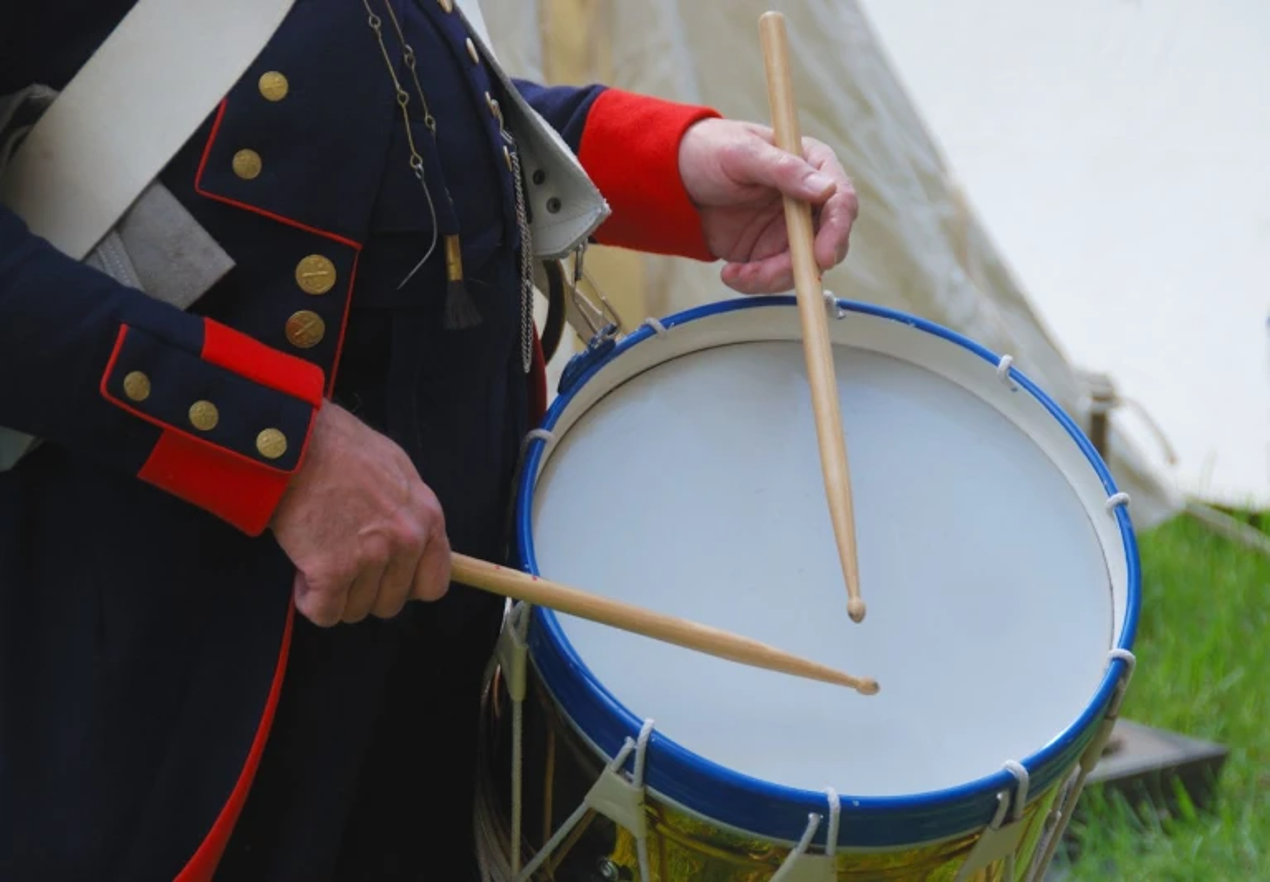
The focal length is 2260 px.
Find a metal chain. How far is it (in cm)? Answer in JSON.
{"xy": [524, 258], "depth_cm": 145.5}
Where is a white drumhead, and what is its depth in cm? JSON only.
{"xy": [772, 556], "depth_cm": 149.7}
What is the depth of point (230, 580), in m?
1.330
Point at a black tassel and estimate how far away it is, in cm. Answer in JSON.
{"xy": [457, 290], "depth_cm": 134.1}
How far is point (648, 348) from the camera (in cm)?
152.3
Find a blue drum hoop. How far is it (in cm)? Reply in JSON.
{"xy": [779, 798], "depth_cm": 129.3}
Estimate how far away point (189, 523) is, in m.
1.307
